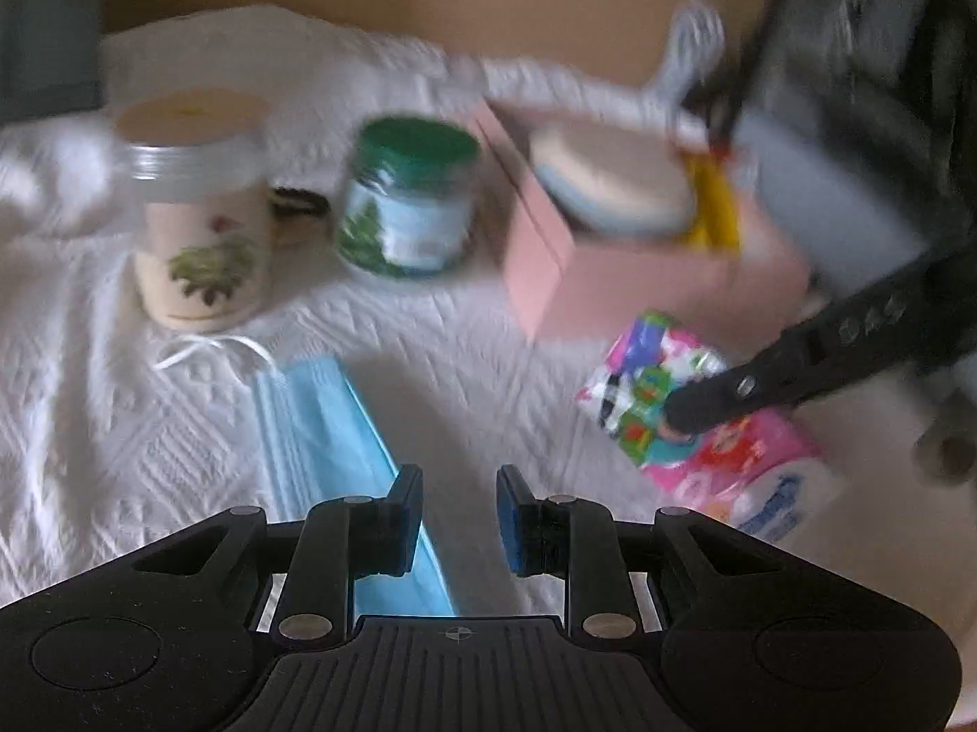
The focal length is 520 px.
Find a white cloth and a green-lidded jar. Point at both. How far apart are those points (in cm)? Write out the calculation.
White cloth: pixel (42, 380), depth ≈ 18.5 cm
Green-lidded jar: pixel (411, 207), depth ≈ 23.7 cm
Gap across the image ≈ 19.4 cm
Depth gap = 23.7 - 18.5 = 5.2 cm
Straight-line distance = √(gap across the image² + depth gap²) = √(19.4² + 5.2²) = 20.1 cm
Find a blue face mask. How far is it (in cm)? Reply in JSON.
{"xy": [331, 441], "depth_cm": 19.4}
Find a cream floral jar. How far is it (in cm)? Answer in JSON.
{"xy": [201, 215], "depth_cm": 19.0}
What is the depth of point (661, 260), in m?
0.24
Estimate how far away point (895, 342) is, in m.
0.10
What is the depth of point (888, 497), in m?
0.23
